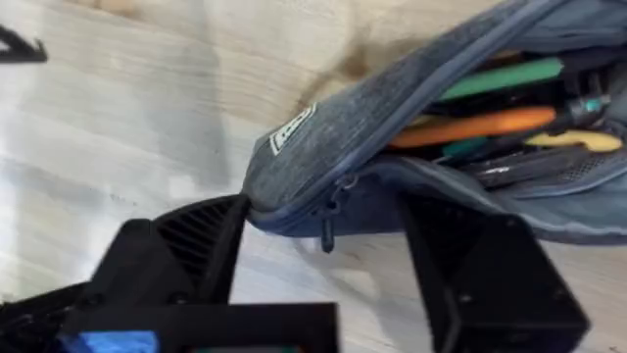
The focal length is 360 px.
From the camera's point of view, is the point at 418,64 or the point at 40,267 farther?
the point at 40,267

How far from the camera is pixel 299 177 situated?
0.18 metres

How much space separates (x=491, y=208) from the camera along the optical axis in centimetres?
18.6

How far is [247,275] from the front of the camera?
0.29 metres

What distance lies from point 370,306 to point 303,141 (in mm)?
145

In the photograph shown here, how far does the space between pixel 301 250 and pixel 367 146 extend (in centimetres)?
13.2

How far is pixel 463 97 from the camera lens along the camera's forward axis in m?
0.19

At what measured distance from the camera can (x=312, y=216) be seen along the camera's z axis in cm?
18.5

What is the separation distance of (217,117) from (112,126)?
0.09 metres

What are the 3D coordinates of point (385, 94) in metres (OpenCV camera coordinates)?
(0.030, -0.034, 0.159)

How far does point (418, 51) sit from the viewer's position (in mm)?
157

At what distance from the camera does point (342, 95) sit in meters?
0.20

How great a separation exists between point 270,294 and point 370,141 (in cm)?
17.8

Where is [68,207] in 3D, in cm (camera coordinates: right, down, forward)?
(-21.4, 3.1, 30.6)

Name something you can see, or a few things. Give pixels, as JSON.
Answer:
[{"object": "bag", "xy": [392, 147]}]

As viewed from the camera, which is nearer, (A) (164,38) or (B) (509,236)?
(B) (509,236)

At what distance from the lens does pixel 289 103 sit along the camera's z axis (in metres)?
0.25

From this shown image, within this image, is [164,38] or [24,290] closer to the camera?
[164,38]
